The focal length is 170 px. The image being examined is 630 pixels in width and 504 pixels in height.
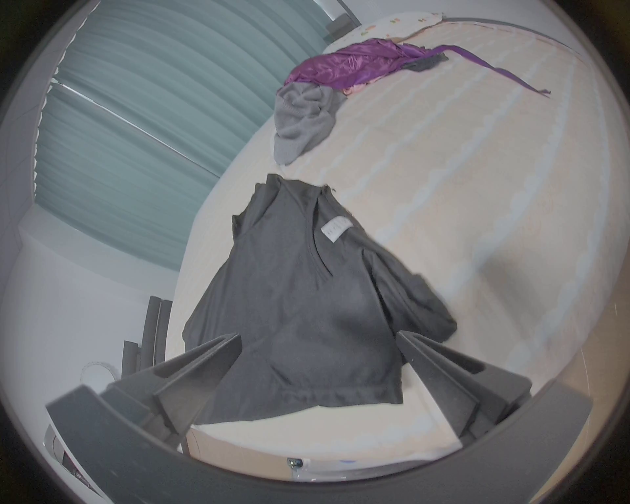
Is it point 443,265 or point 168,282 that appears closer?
point 443,265

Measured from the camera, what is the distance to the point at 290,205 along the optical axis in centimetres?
27.3

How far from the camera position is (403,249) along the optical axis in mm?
143

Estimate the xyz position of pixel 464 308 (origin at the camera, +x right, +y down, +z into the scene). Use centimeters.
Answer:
(10.8, 4.1, 9.5)

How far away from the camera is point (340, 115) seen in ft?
1.03

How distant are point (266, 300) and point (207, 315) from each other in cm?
23.6

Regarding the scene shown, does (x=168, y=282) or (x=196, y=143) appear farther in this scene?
(x=168, y=282)

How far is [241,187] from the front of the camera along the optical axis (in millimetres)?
562

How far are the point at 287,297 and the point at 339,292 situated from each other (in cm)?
8.1

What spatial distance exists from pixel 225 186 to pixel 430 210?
0.93 m

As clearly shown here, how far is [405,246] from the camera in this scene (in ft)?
0.47

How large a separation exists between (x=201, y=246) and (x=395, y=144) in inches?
31.08

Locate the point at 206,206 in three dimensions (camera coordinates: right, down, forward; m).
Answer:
(-0.759, -0.318, 1.049)

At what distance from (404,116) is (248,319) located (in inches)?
15.38

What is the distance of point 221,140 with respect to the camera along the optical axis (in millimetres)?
1223

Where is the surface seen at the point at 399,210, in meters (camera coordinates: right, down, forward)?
(0.085, -0.042, 0.158)

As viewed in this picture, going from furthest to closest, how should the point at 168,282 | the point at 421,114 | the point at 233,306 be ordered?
the point at 168,282, the point at 233,306, the point at 421,114

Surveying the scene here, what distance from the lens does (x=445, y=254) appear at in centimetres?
11.7

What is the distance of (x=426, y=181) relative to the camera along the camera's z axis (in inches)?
5.80

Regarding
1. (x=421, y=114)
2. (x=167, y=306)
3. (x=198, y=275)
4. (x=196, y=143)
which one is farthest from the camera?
(x=167, y=306)

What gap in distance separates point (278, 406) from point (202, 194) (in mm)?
1937

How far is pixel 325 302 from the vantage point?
16.1 centimetres

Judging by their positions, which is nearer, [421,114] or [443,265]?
[443,265]
